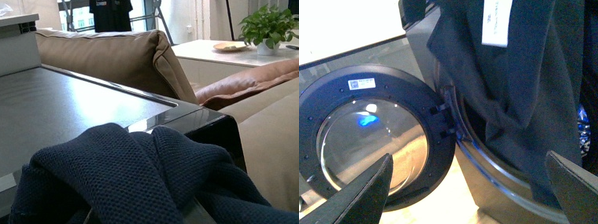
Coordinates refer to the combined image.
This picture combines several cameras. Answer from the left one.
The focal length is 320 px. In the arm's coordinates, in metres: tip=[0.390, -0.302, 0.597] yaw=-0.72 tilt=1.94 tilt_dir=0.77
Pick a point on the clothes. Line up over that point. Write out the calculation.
Clothes: pixel (146, 184)
Where the gripper would land: (137, 167)
Offset right in the picture ≈ -0.001 m
Offset up in the picture ≈ -0.030 m
Picture right, in the arm's axes = (cos(yaw), sin(yaw)) = (cos(-0.72), sin(-0.72)) = (0.752, -0.659)
Picture up, in the arm's axes = (-sin(yaw), cos(yaw)) = (0.659, 0.752)
Move = offset right * picture right + offset up * picture up = -0.001 * (0.752, -0.659) + (-0.030) * (0.659, 0.752) = (-0.021, -0.022) m
Goal = tip + move = (0.390, -0.302) + (-0.021, -0.022) = (0.369, -0.324) m
Length of the move = sqrt((-0.021)^2 + (-0.022)^2) = 0.030 m
Lined up already (within 0.02 m)? 0.030 >= 0.02, so no
